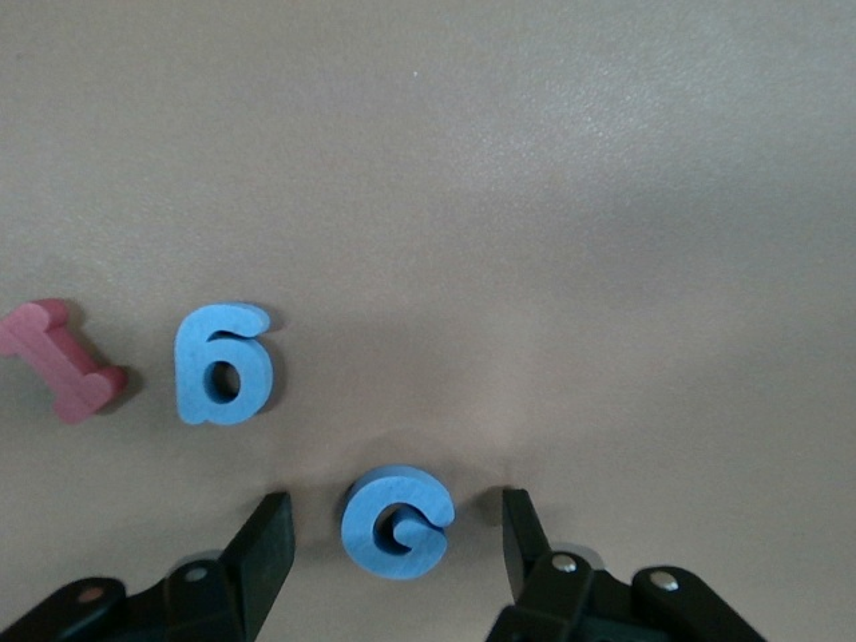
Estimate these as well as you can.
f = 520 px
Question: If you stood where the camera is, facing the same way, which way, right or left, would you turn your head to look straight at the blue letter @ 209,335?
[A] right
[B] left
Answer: [B] left

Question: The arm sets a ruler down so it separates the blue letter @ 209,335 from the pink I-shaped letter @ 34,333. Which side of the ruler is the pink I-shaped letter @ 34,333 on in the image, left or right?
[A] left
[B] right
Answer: [A] left

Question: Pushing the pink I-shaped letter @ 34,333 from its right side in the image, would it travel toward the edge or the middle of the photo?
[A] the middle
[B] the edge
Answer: [B] the edge

